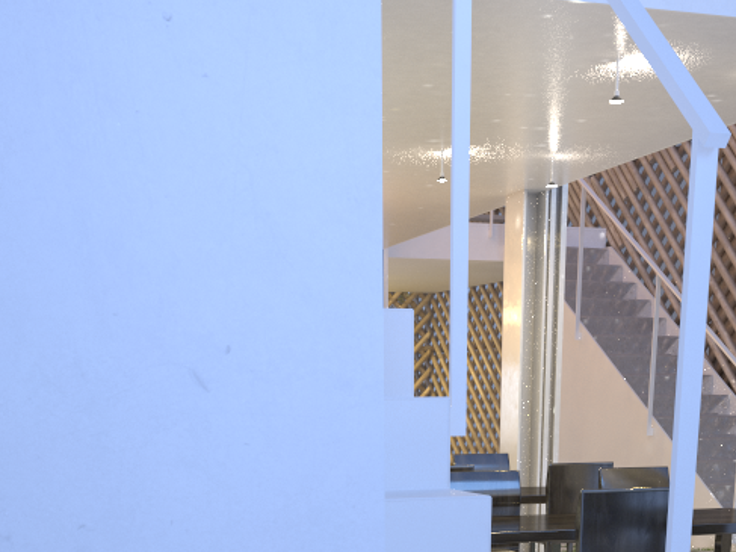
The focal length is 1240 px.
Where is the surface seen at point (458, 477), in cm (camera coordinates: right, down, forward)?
(21, 44, 304)

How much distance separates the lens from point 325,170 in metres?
0.40

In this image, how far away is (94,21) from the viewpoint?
384 millimetres

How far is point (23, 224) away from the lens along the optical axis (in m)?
0.37

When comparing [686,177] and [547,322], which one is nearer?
[547,322]

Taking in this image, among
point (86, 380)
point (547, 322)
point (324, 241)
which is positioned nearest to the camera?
point (86, 380)

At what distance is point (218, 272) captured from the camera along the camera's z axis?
39cm

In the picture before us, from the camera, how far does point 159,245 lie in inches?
15.1

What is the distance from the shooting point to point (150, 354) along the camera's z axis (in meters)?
0.38

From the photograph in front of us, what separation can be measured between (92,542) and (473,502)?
0.89 m

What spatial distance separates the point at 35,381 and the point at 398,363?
3.58 ft

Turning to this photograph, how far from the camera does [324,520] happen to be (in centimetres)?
39

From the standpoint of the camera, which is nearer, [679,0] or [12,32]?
[12,32]

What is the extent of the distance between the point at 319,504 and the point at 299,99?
0.36 feet

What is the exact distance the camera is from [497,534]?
100 inches

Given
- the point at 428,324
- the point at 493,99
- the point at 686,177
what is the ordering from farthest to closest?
the point at 428,324, the point at 686,177, the point at 493,99

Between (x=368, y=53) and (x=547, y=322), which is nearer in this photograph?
(x=368, y=53)

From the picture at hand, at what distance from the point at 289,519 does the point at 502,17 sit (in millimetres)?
2325

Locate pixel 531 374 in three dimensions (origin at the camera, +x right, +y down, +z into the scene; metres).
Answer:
(0.57, 0.32, 4.58)

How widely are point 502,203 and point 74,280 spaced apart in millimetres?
4511

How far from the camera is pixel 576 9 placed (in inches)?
102

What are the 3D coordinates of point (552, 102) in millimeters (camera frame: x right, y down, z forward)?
(428, -364, 3310)

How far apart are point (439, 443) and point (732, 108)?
225cm
